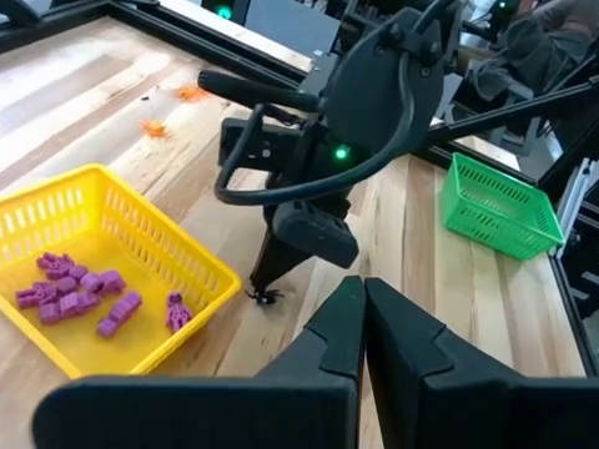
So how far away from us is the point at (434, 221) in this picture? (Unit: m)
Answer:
0.517
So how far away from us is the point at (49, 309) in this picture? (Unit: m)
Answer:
0.276
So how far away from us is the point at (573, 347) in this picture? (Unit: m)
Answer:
0.429
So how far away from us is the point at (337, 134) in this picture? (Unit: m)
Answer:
0.228
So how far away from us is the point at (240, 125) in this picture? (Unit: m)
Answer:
0.289
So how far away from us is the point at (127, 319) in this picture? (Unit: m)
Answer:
0.297
